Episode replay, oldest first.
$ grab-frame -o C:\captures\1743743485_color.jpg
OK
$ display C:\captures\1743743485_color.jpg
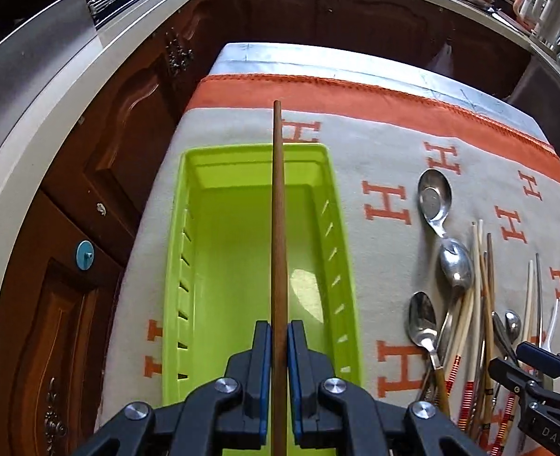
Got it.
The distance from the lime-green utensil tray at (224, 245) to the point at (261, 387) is 16.3 centimeters.
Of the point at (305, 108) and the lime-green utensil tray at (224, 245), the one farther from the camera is the point at (305, 108).
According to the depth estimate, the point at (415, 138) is 31.0 centimeters from the camera.
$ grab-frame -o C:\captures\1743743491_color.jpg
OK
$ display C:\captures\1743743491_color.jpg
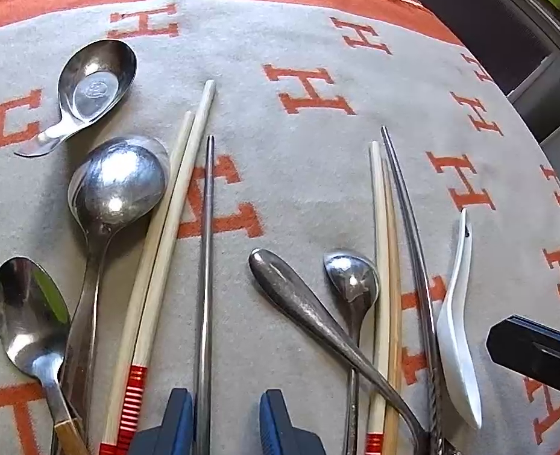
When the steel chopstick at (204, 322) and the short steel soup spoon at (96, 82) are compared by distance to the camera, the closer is the steel chopstick.
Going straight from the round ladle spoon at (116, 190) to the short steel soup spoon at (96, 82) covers 8.1 centimeters.
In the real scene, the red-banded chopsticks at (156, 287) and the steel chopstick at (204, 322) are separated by 2.2 centimeters, point to point.
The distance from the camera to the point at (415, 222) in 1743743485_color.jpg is 25.0 centimeters.
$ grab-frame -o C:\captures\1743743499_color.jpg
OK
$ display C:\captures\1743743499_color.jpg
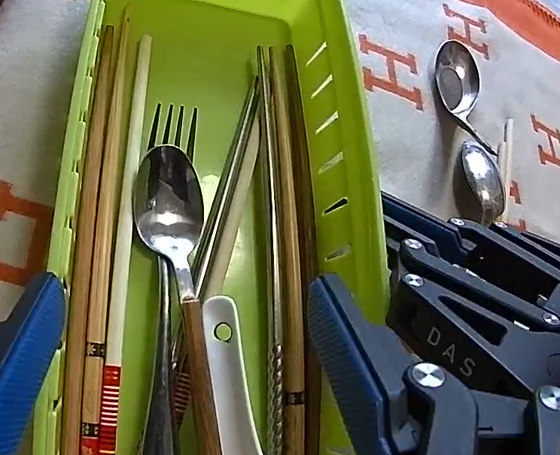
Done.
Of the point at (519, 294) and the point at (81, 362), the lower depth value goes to the point at (81, 362).
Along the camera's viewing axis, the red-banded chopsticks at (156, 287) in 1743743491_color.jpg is 12.7 centimeters out.
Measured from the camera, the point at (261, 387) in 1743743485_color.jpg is 7.3 centimeters away.
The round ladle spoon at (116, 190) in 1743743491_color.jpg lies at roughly 13.4 centimeters from the camera.
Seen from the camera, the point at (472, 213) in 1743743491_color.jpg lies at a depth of 21.3 centimeters.
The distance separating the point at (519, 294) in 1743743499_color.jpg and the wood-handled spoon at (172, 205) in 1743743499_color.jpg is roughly 14.9 centimeters.
